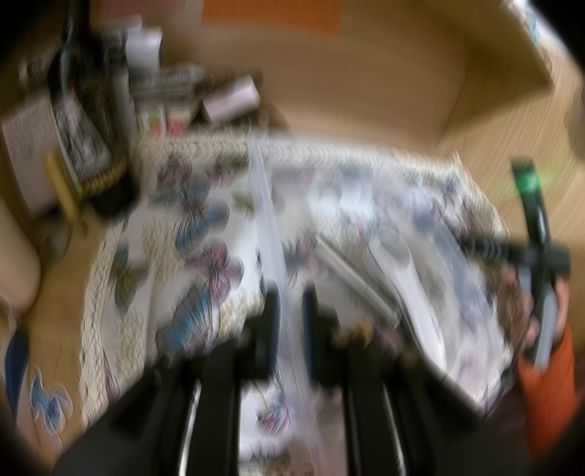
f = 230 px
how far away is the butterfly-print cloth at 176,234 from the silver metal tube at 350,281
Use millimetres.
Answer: 172 millimeters
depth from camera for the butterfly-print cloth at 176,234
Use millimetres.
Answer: 199 millimeters
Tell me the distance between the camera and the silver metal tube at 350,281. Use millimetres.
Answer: 193 millimeters
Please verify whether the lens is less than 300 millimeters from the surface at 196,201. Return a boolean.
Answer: true
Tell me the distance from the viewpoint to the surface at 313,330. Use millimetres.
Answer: 84 millimeters
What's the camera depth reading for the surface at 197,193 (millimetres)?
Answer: 236 millimeters
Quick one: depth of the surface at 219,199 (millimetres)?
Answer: 239 millimeters
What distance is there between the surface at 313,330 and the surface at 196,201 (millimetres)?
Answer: 198 millimeters
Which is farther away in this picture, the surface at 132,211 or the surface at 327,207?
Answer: the surface at 327,207
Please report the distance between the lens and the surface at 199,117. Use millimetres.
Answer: 249 millimeters
